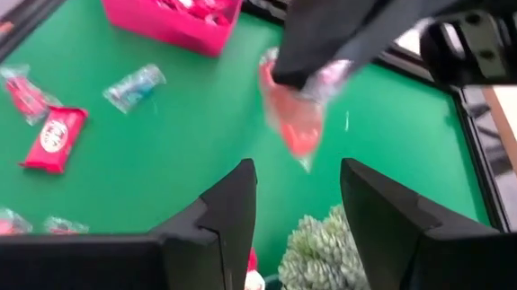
- If this photo were printed on thin paper and viewed from the back against a light, which side would the pink rectangular plastic basket near <135, 13> be on, left or right?
[A] left
[B] right
- B
- Relative to the red candy near <47, 158>, is steering to the right a move toward or away from it?
[A] toward
[B] away from
- B
- If the image were mistakenly rotated a full 360 degrees, which side of centre would the red candy near <47, 158> land on, right or left?
[A] right
[B] left
- B
